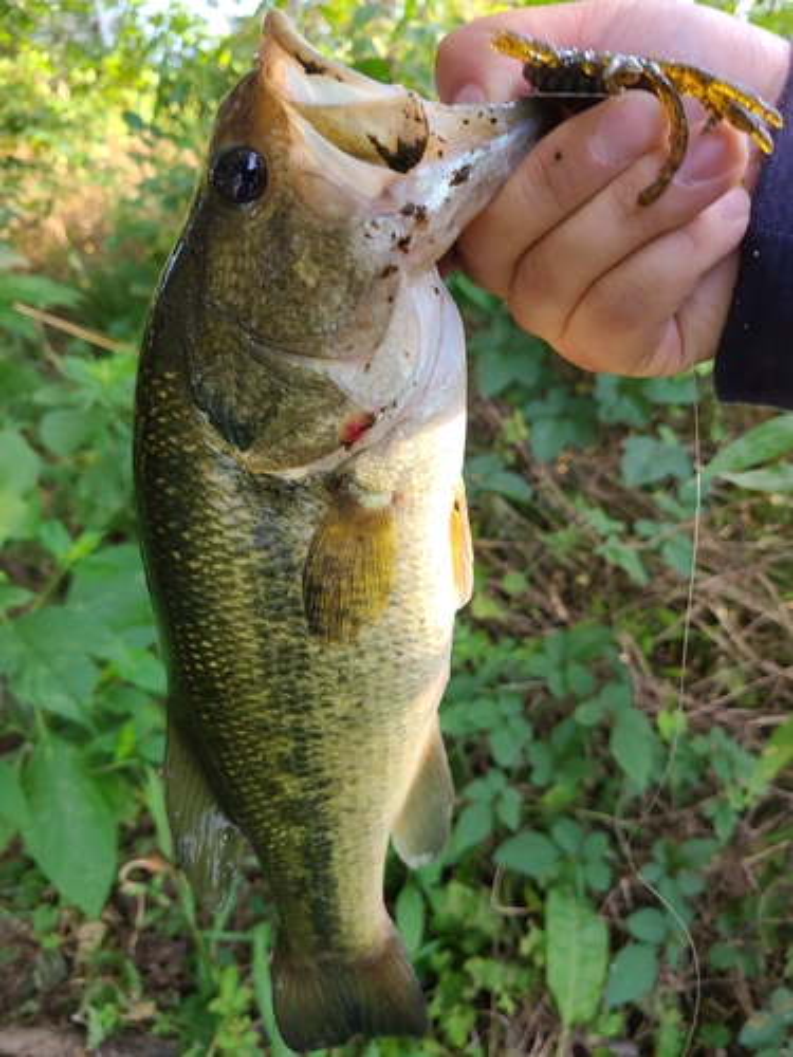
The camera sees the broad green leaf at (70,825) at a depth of 44 cm.
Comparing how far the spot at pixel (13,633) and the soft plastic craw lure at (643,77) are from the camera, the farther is the spot at pixel (13,633).
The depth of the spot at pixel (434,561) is 36 cm.
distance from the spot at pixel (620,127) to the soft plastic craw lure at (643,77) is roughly 2 cm
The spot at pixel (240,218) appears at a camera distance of 31 cm.
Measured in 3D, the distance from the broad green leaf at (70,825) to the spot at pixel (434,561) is 21 cm.
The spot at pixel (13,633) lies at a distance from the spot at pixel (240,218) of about 21 cm.
